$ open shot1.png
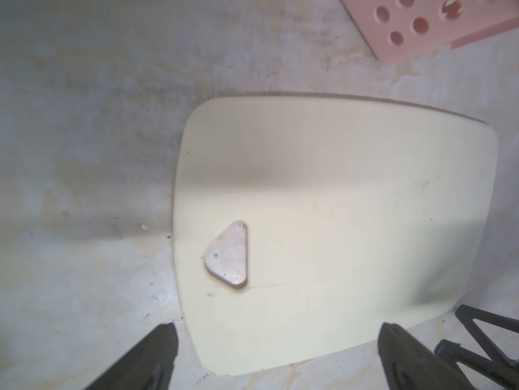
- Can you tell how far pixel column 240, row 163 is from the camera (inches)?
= 5.2
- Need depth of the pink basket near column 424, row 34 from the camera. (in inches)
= 4.3
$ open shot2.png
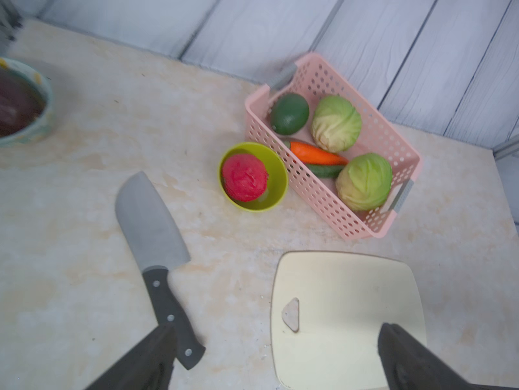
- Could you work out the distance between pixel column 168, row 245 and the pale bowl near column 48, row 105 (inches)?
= 9.1
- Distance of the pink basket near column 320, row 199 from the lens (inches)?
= 13.9
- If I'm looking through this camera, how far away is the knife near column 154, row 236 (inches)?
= 12.7
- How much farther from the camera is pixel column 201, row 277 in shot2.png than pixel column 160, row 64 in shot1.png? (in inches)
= 8.1
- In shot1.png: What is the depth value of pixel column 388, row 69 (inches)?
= 5.8
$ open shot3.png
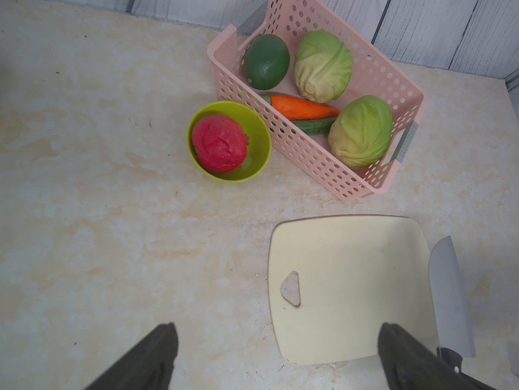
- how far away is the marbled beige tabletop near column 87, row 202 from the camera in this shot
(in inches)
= 11.4
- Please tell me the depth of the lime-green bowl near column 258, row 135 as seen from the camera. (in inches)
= 12.5
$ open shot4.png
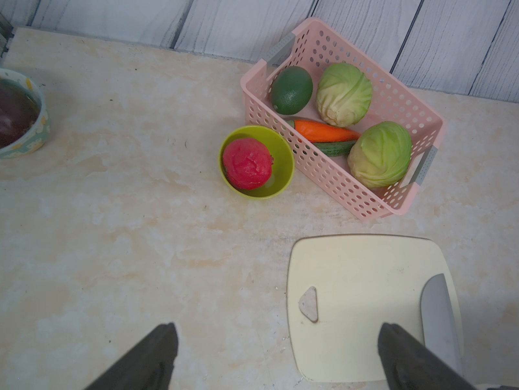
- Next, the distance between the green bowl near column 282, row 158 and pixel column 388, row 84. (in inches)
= 8.7
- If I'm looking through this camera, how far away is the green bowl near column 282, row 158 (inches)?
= 13.4
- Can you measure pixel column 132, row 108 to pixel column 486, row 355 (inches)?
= 26.8
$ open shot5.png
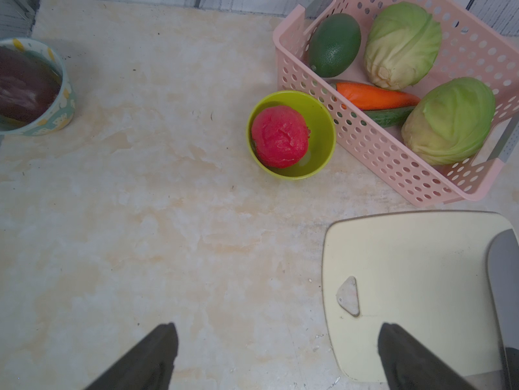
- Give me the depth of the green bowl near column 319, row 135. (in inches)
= 11.2
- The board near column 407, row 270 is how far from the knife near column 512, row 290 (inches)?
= 5.7
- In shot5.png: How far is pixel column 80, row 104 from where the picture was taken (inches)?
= 13.0
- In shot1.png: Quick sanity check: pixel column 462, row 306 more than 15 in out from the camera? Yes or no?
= No
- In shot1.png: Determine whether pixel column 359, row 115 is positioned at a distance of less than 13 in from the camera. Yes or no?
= Yes
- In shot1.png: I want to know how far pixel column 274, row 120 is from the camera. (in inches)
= 5.3
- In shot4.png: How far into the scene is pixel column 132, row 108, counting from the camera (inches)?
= 14.7
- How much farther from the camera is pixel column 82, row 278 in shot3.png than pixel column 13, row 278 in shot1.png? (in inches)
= 6.0
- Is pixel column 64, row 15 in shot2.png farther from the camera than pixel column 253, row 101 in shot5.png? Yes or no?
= Yes
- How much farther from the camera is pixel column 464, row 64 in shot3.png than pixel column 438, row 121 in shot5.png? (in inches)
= 10.7
